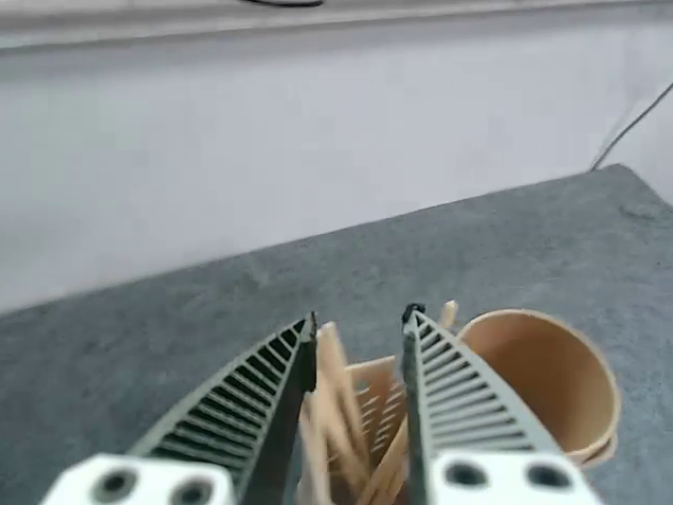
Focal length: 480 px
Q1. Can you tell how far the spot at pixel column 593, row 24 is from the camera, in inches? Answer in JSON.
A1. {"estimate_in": 18.2}

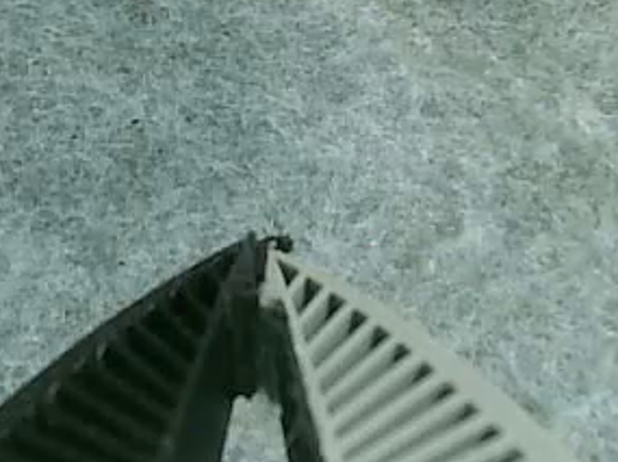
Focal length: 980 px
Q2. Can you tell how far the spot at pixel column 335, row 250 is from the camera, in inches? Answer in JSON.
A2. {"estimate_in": 7.1}

